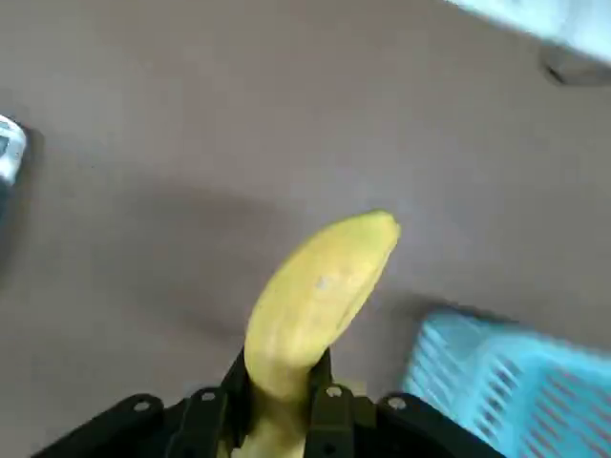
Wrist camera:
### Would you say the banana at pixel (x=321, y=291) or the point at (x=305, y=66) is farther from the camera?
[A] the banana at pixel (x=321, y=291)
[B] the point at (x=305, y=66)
[B]

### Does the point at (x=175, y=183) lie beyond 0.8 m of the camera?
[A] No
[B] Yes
[A]

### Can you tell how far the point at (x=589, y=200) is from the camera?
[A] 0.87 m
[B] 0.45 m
[B]

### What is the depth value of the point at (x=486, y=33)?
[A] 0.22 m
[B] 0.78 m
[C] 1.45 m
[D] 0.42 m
[D]

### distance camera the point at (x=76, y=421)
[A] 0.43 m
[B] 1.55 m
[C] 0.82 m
[A]

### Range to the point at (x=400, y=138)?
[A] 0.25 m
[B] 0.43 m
[B]

